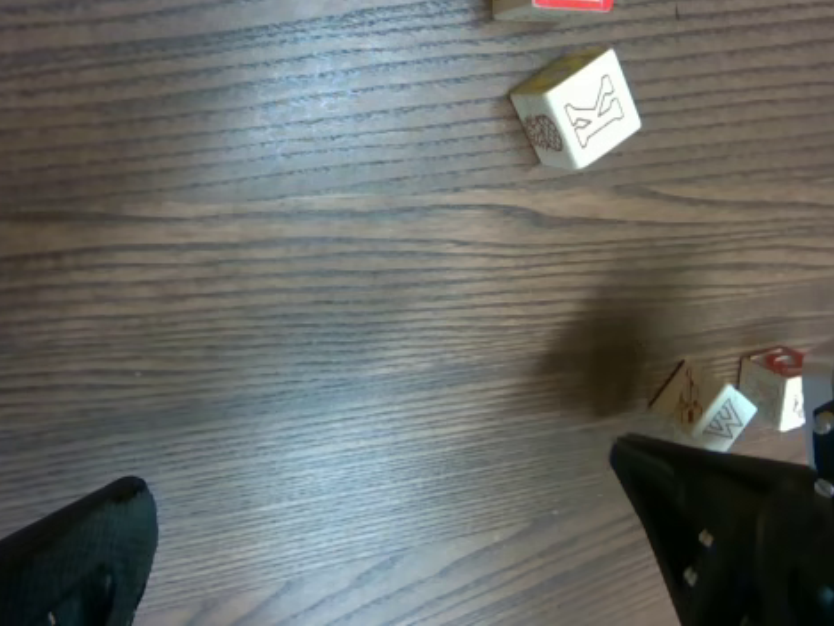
Against the small cube at (575,104), is the pale block at (708,409) nearer to or farther from the camera? Reply closer or farther.
Answer: farther
Which direction in the image should the pale block at (708,409) move to be in line with the gripper? Say right or left.
Answer: left
Is the small cube at (575,104) aligned with the gripper to within 4cm, going by the line the gripper points along? Return a boolean.
Answer: false
